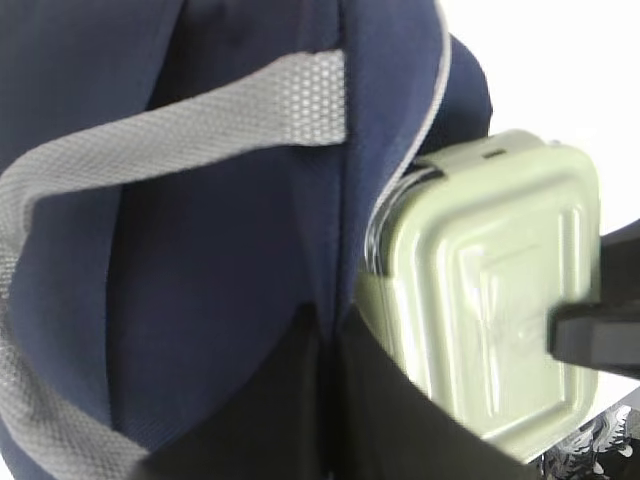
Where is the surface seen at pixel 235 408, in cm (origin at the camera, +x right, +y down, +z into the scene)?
(-1.2, 2.7, 7.2)

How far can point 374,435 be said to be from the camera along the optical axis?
0.215 ft

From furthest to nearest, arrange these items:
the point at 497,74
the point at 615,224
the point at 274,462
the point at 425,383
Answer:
the point at 615,224 → the point at 497,74 → the point at 425,383 → the point at 274,462

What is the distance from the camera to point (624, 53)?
578 millimetres

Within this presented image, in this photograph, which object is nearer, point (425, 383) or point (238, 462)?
point (238, 462)

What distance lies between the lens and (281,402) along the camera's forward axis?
75 mm

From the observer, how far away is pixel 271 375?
3.27 inches

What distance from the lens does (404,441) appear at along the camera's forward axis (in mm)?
64

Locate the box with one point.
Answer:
[490, 290]

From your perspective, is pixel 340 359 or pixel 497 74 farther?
pixel 497 74

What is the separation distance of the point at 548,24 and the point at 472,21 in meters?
0.12

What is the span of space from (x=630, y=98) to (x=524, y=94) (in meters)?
0.21

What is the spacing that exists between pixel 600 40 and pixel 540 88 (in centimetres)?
12.8

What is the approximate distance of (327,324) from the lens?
105 mm

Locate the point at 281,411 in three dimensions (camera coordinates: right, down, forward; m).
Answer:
(-0.006, 0.027, 0.072)

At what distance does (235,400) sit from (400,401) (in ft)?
0.08

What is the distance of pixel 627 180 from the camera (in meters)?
0.60

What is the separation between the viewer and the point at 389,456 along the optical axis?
0.195 ft
